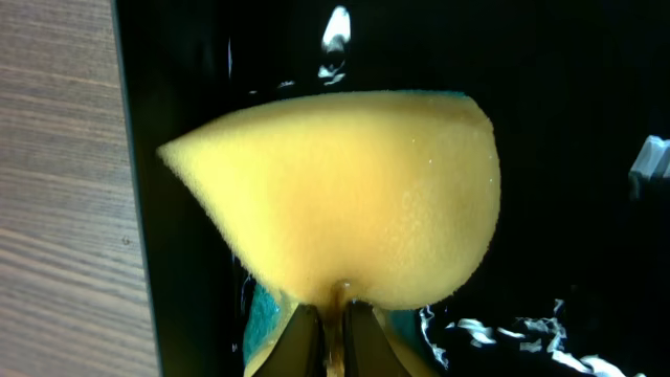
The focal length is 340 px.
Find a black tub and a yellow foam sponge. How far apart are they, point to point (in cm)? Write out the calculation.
Black tub: at (576, 157), depth ≈ 9.3 cm
Yellow foam sponge: at (345, 199), depth ≈ 7.9 cm
Offset across the image ≈ 6.5 cm
Depth offset = 9.3 - 7.9 = 1.4 cm
Distance = √(offset across the image² + depth offset²) = √(6.5² + 1.4²) = 6.6 cm
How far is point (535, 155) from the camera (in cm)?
9.4
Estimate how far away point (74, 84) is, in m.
0.109
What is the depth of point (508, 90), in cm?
9.0
